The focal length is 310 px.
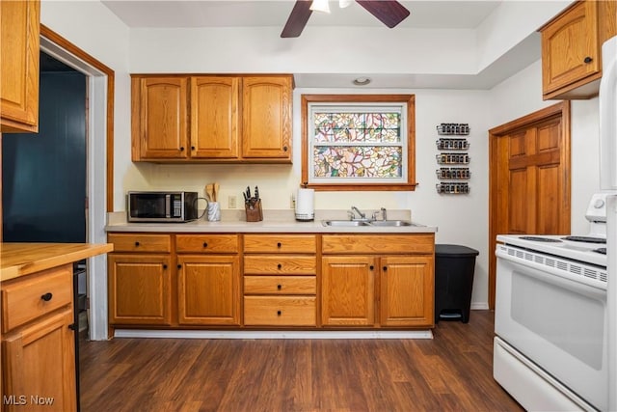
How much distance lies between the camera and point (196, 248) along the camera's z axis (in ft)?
7.82

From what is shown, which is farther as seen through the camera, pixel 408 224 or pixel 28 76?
pixel 408 224

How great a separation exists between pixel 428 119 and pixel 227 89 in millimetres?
1909

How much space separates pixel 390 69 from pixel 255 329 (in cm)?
245

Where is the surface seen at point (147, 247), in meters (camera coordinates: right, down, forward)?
(-1.25, 0.32, 2.39)

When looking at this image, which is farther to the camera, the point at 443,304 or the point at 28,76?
the point at 443,304

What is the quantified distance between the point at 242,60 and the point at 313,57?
2.03 feet

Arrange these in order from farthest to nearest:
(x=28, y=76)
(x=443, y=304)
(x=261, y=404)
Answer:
(x=443, y=304) → (x=261, y=404) → (x=28, y=76)

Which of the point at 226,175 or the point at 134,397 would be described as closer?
the point at 134,397

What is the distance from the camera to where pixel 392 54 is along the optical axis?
8.75ft

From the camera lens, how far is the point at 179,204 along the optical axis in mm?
2525

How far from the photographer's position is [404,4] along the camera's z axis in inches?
92.4

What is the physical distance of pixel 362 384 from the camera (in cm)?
183

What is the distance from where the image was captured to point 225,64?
8.70 ft

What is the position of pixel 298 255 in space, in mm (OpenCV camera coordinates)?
(-79, 382, 2385)

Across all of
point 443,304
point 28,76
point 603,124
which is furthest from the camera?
point 443,304

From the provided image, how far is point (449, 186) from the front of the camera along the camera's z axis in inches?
117

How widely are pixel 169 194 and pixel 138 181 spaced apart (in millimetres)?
495

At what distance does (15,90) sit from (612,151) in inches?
85.2

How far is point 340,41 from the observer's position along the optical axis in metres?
2.66

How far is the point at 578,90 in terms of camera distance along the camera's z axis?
1.79m

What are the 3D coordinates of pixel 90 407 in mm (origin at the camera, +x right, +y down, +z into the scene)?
(-1162, 1072, 1631)

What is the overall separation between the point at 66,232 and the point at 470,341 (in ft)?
12.2
